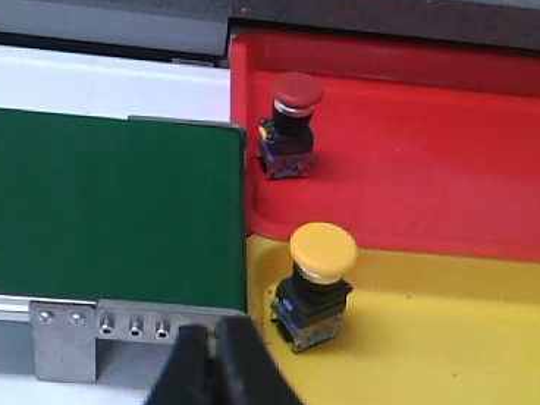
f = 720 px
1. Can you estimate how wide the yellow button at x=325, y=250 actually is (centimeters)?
Looks like 3.6 cm.
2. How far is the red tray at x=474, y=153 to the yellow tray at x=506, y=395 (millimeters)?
Approximately 222 mm.
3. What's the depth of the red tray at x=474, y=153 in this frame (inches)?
23.0 in, roughly.
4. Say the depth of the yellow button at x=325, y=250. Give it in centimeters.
Depth: 39.4 cm.
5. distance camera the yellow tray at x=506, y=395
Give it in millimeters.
424 mm from the camera.
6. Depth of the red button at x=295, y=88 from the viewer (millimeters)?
Close to 502 mm.
